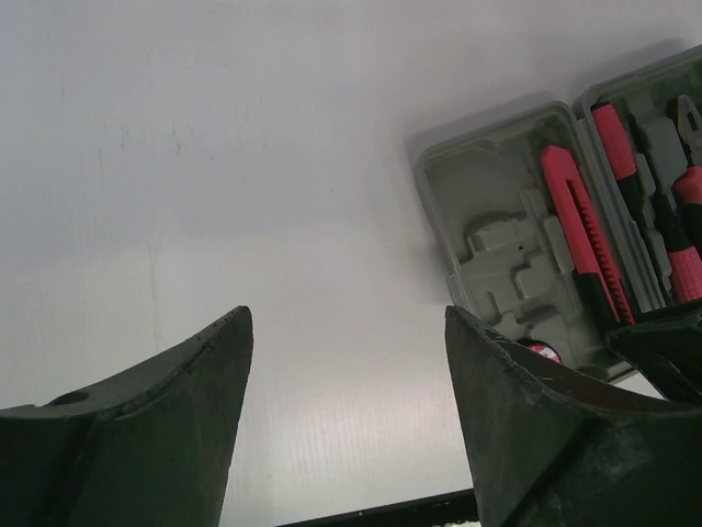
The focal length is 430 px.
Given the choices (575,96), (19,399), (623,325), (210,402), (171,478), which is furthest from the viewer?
(575,96)

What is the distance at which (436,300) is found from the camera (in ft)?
1.005

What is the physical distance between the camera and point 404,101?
30.4cm

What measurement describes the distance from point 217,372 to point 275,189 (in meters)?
0.197

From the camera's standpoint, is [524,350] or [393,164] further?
[393,164]

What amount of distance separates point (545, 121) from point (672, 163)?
0.102m

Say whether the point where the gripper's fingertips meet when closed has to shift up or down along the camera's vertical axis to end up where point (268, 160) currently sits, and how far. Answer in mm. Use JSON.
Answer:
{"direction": "up", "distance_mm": 89}

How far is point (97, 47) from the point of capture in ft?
0.901

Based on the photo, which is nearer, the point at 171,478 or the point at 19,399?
the point at 171,478

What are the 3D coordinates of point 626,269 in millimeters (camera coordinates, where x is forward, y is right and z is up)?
(302, 195, -4)

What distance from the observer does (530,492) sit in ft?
0.262

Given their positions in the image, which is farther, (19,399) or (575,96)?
(575,96)

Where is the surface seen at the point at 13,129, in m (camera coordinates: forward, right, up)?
(0.267, -0.215, 0.086)

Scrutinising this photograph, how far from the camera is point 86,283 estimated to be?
0.273 meters

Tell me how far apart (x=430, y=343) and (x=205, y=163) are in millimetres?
199

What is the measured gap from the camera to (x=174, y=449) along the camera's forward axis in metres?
0.085

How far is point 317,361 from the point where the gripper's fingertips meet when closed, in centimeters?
15.4

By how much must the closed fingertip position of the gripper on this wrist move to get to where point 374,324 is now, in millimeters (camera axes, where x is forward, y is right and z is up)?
(151, 16, -23)

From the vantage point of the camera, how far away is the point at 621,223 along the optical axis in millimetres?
302

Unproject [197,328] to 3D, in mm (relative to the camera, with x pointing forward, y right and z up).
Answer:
(283, -104, -43)

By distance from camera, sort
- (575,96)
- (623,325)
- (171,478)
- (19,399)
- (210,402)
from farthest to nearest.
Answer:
(575,96) > (623,325) > (19,399) > (210,402) > (171,478)

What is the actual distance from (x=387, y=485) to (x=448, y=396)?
0.248ft

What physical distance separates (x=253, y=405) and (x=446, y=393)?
136mm

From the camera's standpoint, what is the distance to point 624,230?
0.302 m

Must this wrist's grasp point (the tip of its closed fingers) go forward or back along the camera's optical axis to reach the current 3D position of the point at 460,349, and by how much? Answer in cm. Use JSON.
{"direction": "back", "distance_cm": 1.9}

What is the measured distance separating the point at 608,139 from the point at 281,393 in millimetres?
289

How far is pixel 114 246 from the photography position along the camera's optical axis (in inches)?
10.84
